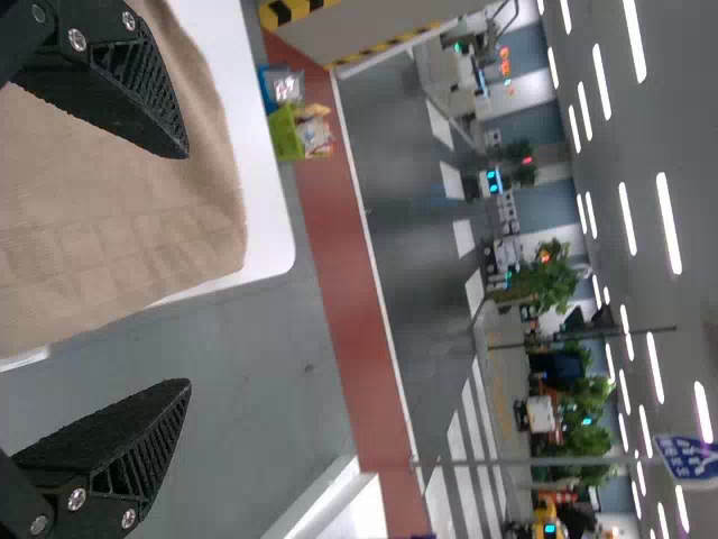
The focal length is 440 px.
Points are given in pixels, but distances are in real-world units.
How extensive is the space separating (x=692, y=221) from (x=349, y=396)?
4.434m

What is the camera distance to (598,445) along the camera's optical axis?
374.93 inches

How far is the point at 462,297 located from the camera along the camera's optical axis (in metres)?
6.206

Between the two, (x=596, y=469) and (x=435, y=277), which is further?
(x=596, y=469)

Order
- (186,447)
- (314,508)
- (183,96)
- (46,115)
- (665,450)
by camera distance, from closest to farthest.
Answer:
(46,115) < (183,96) < (186,447) < (314,508) < (665,450)

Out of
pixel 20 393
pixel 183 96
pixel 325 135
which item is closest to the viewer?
pixel 183 96

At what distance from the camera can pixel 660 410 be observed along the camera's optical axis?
7.808 metres

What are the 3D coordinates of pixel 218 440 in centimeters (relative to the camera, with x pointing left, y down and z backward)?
(48.7, 58.2, -146.8)

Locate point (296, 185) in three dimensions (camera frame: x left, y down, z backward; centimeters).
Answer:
(35.1, -42.3, -230.7)

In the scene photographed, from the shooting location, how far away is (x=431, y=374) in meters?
4.028

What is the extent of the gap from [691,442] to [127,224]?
321.4 cm

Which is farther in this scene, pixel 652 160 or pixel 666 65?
pixel 652 160

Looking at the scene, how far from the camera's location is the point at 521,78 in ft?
40.479

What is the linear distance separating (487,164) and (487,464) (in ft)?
38.650

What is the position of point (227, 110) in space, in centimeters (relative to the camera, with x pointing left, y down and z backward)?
(14.9, -17.1, -48.0)

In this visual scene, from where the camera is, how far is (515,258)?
9103mm

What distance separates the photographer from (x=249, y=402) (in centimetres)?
164.9

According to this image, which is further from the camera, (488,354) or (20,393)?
(488,354)

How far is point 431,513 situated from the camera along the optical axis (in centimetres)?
331.5

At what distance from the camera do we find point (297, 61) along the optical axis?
2.612 meters

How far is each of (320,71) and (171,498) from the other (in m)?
2.567

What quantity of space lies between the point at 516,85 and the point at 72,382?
533.58 inches

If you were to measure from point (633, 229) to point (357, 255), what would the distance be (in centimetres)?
628.7
